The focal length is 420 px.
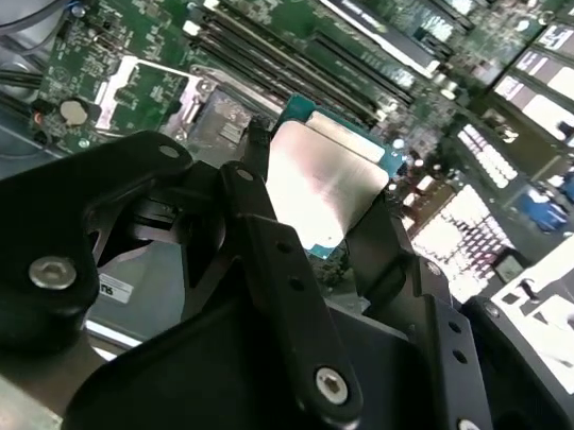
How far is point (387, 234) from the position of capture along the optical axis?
0.136 m

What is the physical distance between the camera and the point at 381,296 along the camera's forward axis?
12.7 cm

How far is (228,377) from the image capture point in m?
0.065

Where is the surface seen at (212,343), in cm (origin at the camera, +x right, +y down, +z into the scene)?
(-1.2, 2.1, 6.9)

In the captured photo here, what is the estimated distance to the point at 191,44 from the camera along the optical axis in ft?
0.976

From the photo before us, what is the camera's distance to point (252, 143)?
13.0cm

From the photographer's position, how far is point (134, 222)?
9.9cm

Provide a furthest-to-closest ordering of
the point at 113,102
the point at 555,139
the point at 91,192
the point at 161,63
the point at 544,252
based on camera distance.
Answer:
the point at 161,63 > the point at 113,102 > the point at 555,139 > the point at 544,252 > the point at 91,192

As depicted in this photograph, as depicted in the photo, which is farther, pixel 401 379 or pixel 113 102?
pixel 113 102

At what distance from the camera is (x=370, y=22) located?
0.738ft

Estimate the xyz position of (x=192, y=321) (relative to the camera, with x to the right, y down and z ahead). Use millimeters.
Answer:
(-16, 18, 73)

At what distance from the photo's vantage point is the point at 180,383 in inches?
2.40

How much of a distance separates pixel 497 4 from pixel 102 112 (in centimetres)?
27.6

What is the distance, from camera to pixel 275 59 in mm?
302

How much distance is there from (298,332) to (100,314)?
22.7 centimetres

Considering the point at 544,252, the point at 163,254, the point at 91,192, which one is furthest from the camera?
the point at 163,254

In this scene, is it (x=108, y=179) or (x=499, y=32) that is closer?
(x=108, y=179)

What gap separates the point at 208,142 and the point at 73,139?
112mm

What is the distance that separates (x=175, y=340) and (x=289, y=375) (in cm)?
1.9

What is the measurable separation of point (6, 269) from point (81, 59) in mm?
296

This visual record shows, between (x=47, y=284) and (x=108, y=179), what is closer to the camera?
(x=47, y=284)

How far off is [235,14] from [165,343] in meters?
0.271

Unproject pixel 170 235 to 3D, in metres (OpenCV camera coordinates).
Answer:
(-0.029, 0.005, 0.104)
